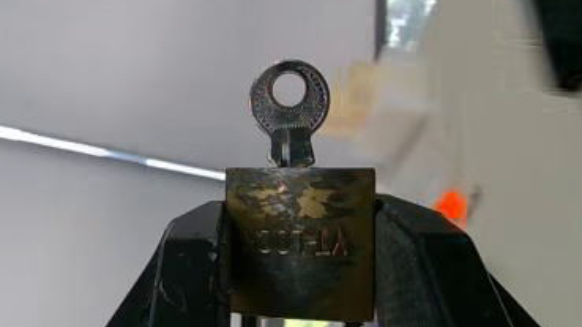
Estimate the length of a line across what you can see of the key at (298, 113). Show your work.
True span: about 1.2 cm
Opposite edges: (253, 113), (327, 113)
Apparent span = 327 - 253 = 74 px
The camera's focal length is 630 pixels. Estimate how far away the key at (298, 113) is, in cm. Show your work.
Depth = focal length * true span / apparent span = 630 * 1.2 / 74 = 10.2 cm
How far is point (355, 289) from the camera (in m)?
0.094
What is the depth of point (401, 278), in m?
0.081
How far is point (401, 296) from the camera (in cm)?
8.1
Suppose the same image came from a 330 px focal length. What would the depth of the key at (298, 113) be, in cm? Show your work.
Depth = focal length * true span / apparent span = 330 * 1.2 / 74 = 5.4 cm
